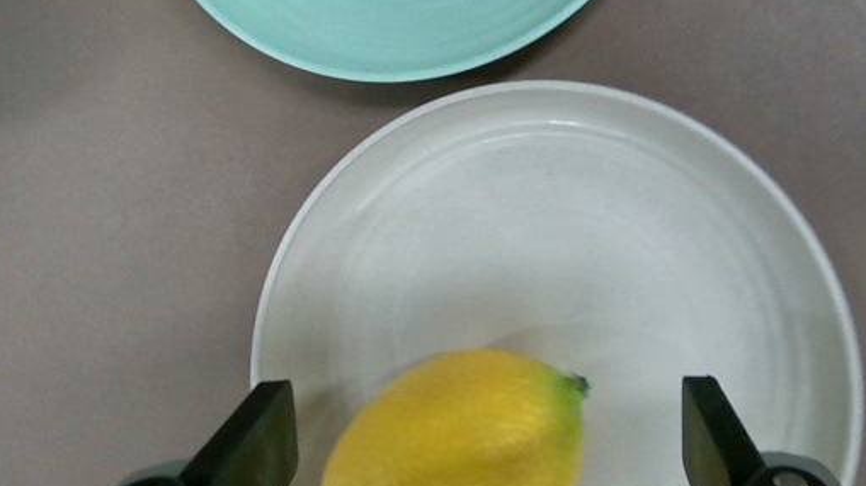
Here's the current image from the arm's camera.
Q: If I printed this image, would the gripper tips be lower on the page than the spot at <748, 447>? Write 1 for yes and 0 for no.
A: 0
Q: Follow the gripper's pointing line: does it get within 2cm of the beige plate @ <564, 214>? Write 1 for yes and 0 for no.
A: 0
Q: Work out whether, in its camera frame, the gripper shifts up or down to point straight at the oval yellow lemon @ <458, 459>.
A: Down
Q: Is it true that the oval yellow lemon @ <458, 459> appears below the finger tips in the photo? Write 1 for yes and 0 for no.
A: 1
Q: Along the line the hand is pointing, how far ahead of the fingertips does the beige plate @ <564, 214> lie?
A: 6.7cm
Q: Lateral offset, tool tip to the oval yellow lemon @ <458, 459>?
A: Left 0.9cm
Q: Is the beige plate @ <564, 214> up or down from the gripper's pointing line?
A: Up
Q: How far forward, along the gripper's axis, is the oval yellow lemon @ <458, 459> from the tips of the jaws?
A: 0.8cm
